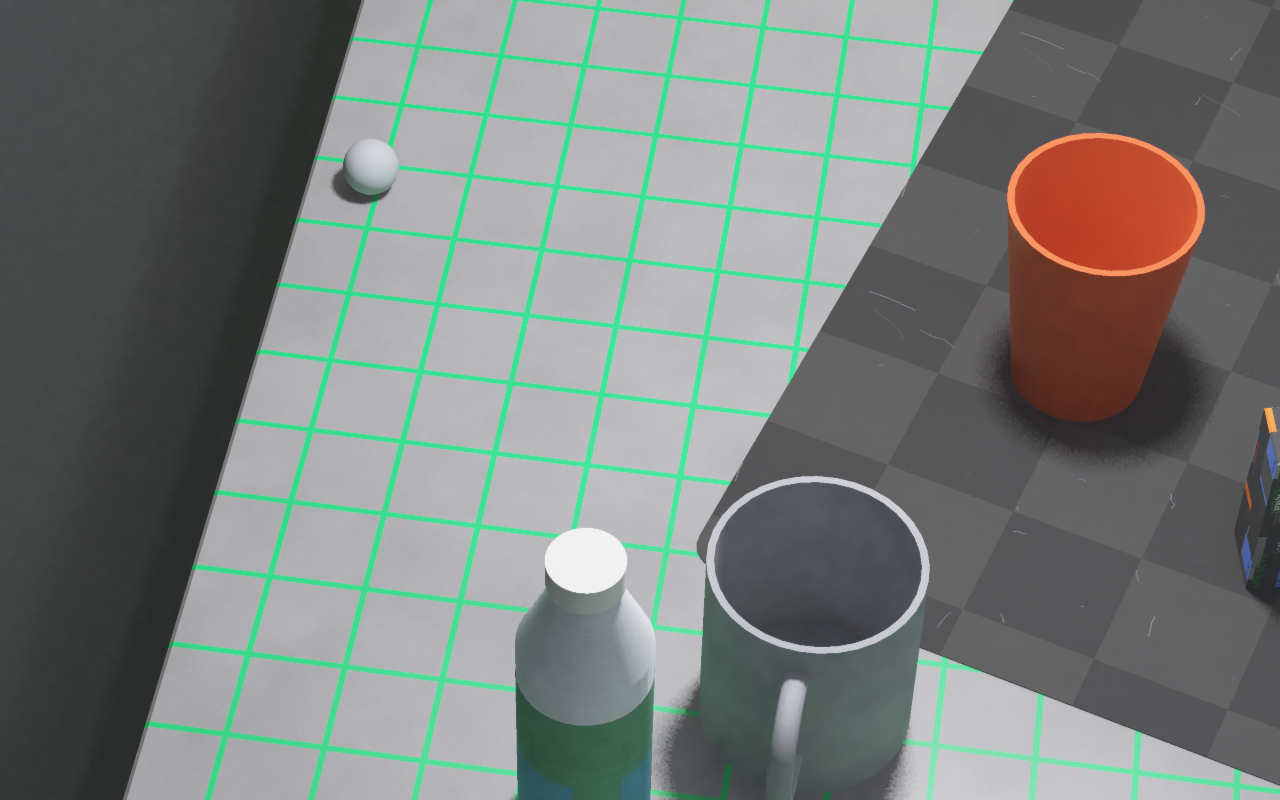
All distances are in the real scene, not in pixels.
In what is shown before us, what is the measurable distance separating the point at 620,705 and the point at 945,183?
41.9 cm

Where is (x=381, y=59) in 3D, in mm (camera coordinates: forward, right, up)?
(1633, -125, 165)

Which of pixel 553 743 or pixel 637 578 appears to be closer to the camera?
pixel 553 743

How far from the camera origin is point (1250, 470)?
1417 mm

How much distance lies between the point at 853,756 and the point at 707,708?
0.063m

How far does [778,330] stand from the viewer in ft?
5.000

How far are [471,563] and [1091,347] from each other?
0.920 feet

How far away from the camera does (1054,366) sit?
146.3 cm

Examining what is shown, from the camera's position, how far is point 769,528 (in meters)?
1.361

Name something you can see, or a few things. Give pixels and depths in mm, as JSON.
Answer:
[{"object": "bottle", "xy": [584, 678], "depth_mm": 1246}, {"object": "cup", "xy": [1099, 224], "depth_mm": 1484}]

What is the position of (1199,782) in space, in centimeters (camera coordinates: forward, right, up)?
(137.0, 22.7, -15.5)

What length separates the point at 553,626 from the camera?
124.1 centimetres

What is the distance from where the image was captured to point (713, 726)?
1.366 m

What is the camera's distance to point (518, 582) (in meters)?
1.430

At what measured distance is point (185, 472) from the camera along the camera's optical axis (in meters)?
1.653

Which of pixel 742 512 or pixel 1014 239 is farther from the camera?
pixel 1014 239

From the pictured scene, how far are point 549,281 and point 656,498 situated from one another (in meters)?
0.135

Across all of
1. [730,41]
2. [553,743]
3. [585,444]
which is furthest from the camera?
[730,41]
